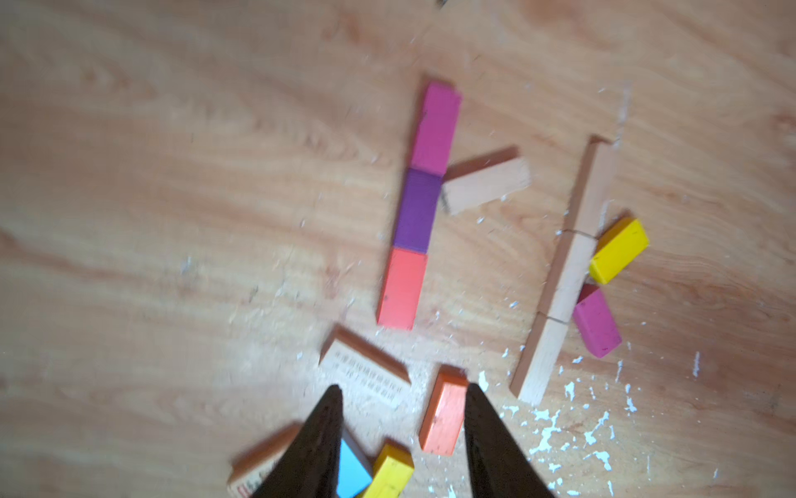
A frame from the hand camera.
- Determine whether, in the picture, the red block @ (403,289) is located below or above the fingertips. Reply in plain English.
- In the picture, the red block @ (403,289) is above the fingertips.
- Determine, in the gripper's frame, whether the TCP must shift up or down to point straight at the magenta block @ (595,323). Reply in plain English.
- Go down.
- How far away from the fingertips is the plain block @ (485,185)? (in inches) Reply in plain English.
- 6.9 inches from the fingertips.
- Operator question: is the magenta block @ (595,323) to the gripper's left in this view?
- No.
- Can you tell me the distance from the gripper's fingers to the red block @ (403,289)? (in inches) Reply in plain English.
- Something like 5.1 inches.
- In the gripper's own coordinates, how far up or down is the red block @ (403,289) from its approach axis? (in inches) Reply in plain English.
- It's 1.8 inches down in the gripper's frame.
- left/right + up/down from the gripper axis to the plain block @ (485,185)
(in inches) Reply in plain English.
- Move 2.7 inches right and 0.9 inches up.
